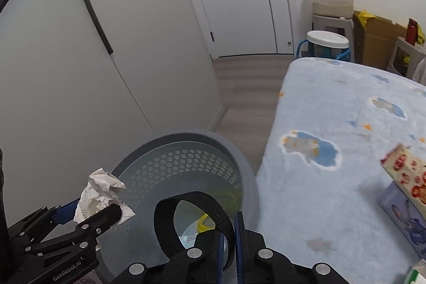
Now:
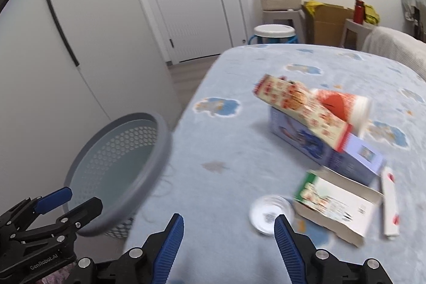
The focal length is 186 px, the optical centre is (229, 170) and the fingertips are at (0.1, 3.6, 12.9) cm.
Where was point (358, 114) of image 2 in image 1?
out of view
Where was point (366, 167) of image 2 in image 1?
out of view
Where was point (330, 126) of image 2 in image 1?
out of view
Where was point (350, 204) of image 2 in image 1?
out of view
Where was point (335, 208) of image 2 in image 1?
out of view
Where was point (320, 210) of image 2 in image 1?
out of view
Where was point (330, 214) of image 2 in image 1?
out of view
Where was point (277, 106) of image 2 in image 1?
[404, 189]
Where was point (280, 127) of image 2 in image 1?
[393, 205]
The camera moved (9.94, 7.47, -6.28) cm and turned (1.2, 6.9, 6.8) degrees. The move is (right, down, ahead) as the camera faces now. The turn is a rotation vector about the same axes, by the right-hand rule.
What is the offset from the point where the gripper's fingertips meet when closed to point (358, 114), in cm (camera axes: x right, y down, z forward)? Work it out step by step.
Same point in image 1: out of view, so can't triangulate
Depth by eye: about 16.3 cm
Right of the camera: about 14.3 cm
Down from the camera: about -6.2 cm
From the fingertips = (right, down, depth) - fingertips = (14.3, -6.2, 16.3) - (0.1, 3.6, 12.9) = (14.2, -9.8, 3.4) cm
Is that point where the fingertips would close? no
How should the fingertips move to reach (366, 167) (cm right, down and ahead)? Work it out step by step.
Same point in image 1: out of view, so can't triangulate
Depth by eye: about 14.3 cm
Right of the camera: about 13.2 cm
Down from the camera: about -0.3 cm
From the fingertips = (right, down, depth) - fingertips = (13.2, -0.3, 14.3) - (0.1, 3.6, 12.9) = (13.1, -3.9, 1.4) cm
Is that point where the fingertips would close? no
